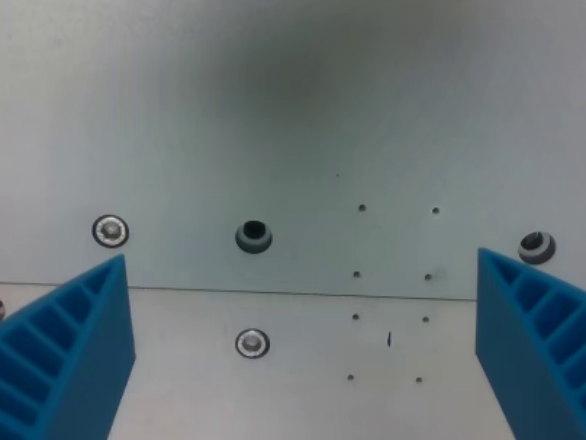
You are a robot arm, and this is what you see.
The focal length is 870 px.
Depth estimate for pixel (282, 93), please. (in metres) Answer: approx. 0.401 metres
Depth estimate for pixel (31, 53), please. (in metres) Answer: approx. 0.394 metres
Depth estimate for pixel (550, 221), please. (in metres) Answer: approx. 0.426 metres
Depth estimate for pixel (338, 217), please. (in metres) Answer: approx. 0.425 metres
